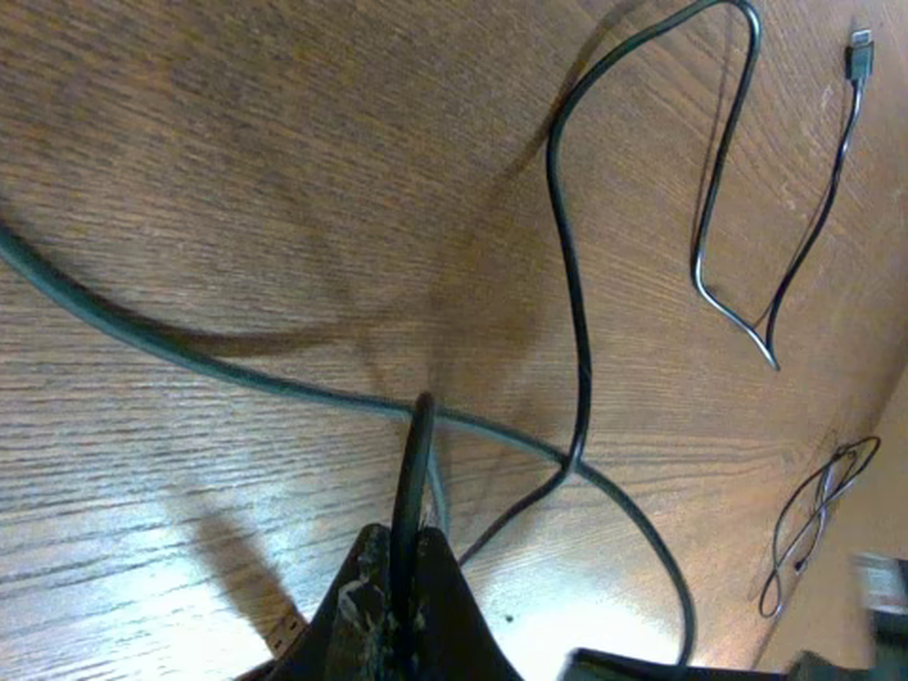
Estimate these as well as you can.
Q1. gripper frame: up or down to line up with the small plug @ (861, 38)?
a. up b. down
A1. a.

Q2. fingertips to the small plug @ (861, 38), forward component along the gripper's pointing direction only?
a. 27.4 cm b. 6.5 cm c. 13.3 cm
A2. a.

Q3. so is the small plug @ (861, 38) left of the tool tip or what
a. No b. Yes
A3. a.

